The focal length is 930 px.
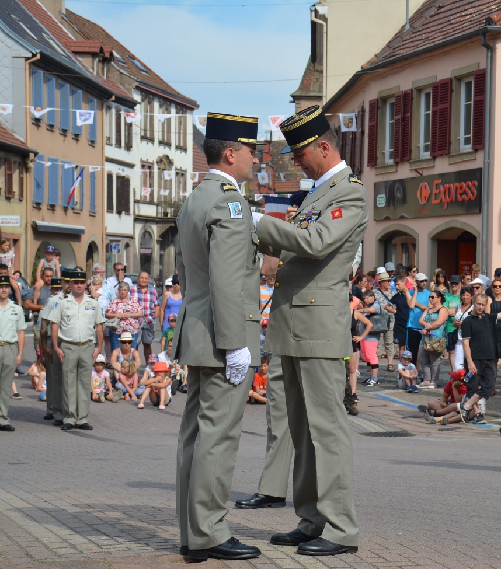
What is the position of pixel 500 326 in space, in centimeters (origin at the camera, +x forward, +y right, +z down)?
(1407, 380, 64)

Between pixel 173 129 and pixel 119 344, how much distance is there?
145 ft

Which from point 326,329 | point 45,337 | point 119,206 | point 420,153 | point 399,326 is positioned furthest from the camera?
point 119,206

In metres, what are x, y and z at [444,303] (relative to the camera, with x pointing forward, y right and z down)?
(16.81, 3.52, 0.34)

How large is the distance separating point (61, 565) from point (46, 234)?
118ft

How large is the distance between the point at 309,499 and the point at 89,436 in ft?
23.6

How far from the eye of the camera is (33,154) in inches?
1469

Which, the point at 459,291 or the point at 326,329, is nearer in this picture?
the point at 326,329

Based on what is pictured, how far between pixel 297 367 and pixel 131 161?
48138 millimetres

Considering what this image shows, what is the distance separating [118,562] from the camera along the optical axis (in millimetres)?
4121

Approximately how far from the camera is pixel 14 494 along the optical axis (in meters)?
6.52

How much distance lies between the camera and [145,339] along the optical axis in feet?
55.2

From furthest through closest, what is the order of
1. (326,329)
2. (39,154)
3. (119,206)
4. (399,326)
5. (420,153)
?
(119,206), (39,154), (420,153), (399,326), (326,329)

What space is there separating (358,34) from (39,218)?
15275 mm

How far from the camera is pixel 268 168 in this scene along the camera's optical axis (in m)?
73.6

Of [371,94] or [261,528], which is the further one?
[371,94]

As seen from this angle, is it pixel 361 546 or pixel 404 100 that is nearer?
pixel 361 546

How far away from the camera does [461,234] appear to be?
25.6 meters

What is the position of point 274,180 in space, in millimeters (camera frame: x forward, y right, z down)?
(71750, 1877, -8097)

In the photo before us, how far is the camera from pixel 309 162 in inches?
179

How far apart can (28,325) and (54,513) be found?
2271 cm

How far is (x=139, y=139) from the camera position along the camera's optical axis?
175ft

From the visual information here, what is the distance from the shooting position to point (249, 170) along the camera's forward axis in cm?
443
